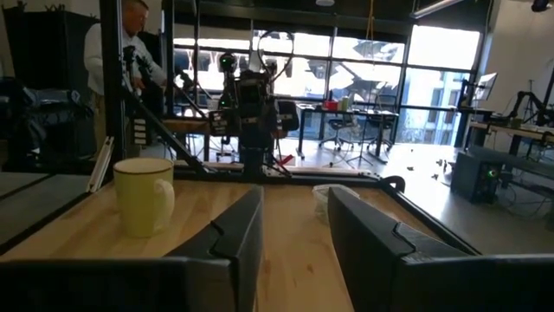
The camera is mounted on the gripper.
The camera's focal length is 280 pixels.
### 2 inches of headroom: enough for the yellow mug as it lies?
no

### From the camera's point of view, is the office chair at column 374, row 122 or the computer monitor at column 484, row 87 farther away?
the office chair

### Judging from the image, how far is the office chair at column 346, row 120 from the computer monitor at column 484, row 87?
approx. 70.7 inches

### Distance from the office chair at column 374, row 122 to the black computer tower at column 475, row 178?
approx. 64.2 inches

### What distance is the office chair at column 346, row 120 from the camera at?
approx. 166.5 inches

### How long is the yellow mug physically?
approx. 5.2 inches

